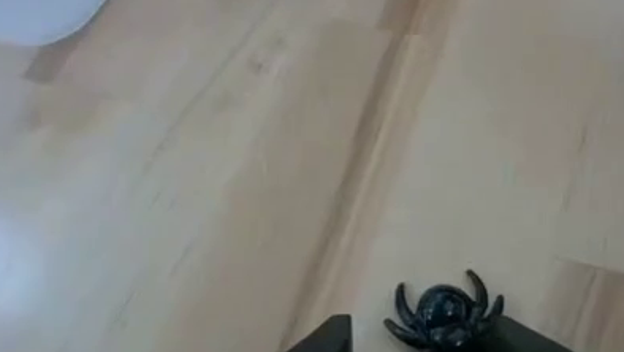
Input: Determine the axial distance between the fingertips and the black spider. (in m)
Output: 0.008 m
